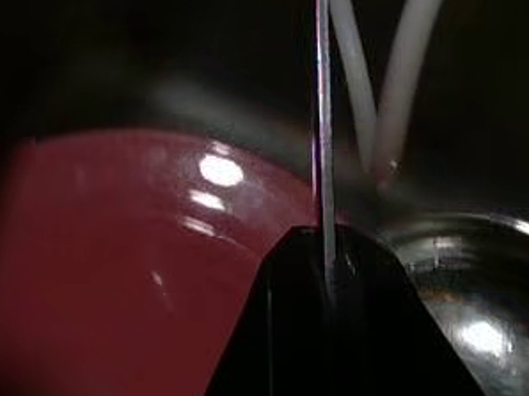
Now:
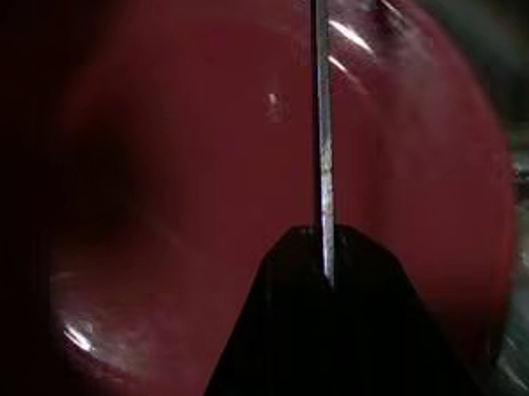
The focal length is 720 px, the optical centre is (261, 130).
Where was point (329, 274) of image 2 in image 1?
on the gripper
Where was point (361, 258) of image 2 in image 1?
on the gripper
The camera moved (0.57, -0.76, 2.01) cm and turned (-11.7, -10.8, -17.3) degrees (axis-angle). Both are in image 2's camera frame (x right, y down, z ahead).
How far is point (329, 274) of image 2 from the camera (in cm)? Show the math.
In image 1: it moves with the camera, so can't triangulate
Depth by eye ≈ 9.0 cm
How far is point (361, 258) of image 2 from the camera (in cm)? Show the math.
In image 1: it moves with the camera, so can't triangulate
Depth by eye ≈ 9.3 cm
